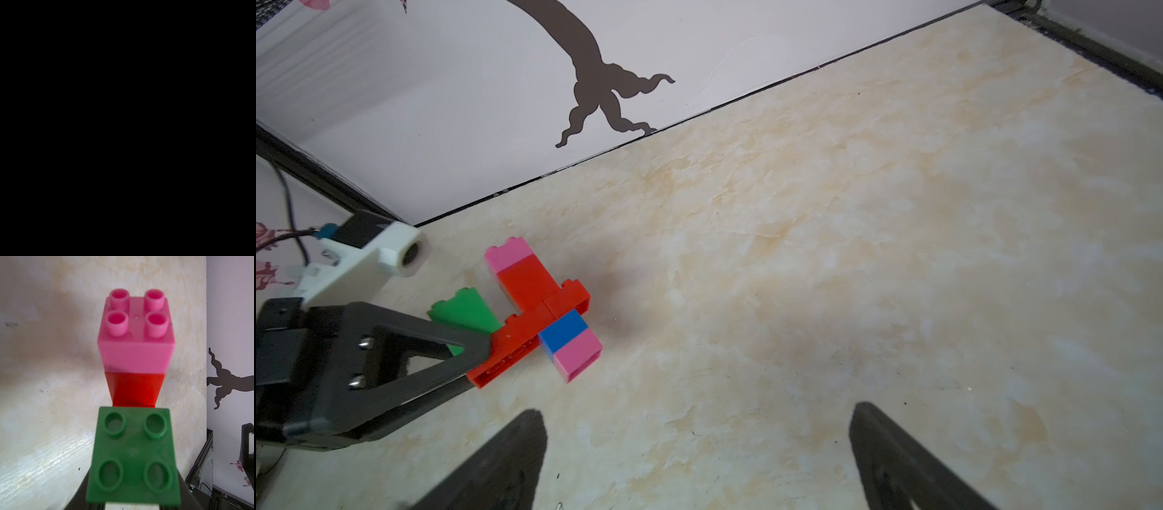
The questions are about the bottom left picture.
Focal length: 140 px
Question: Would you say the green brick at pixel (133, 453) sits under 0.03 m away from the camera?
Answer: no

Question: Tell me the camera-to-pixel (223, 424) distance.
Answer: 0.623 m

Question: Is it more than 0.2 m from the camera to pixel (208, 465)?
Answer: yes

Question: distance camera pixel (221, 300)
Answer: 0.530 m

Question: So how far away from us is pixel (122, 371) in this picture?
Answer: 0.073 m

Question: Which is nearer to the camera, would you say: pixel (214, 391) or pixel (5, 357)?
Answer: pixel (5, 357)

